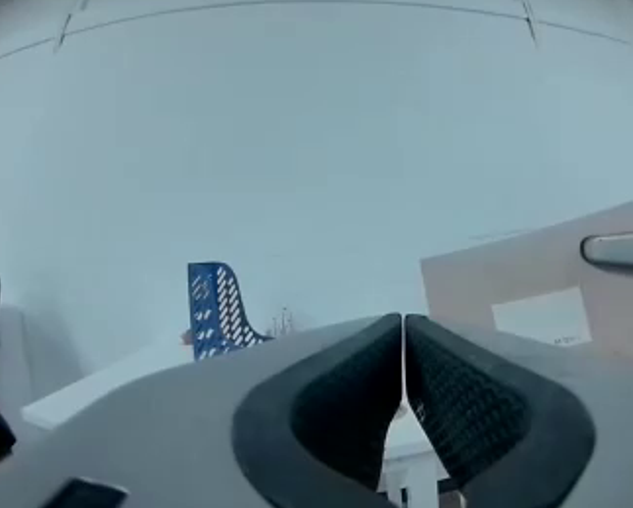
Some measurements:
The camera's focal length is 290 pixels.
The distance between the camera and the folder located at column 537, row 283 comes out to 0.242 m.
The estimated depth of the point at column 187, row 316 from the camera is 1.108 m.
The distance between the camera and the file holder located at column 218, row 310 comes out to 0.802 m.
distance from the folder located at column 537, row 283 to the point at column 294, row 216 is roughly 0.887 m
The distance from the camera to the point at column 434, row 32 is 0.962 m.
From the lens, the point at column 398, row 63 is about 0.988 m away.
